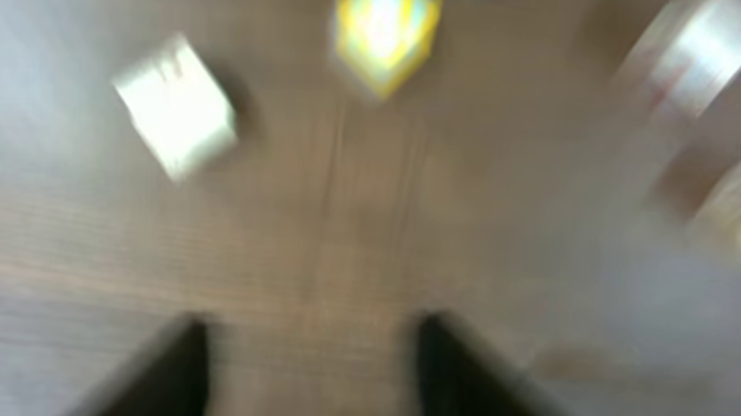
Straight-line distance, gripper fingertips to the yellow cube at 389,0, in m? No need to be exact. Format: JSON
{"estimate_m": 0.14}

